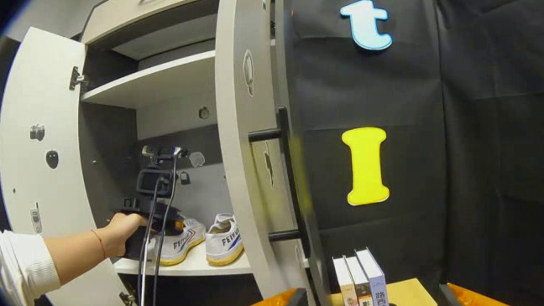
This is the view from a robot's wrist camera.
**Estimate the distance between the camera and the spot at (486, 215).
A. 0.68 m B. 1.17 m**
A. 0.68 m

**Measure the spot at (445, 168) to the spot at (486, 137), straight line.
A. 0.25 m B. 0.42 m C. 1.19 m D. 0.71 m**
A. 0.25 m

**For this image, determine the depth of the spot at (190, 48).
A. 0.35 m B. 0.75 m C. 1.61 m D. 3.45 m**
B. 0.75 m

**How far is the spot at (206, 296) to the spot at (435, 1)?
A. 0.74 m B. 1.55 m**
B. 1.55 m

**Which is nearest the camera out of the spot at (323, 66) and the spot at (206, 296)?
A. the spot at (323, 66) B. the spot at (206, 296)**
B. the spot at (206, 296)

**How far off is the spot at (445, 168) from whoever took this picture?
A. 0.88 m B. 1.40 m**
A. 0.88 m

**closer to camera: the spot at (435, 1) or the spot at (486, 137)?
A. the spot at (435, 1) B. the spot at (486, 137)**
B. the spot at (486, 137)

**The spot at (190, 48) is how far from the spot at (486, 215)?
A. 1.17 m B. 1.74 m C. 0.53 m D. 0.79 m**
A. 1.17 m

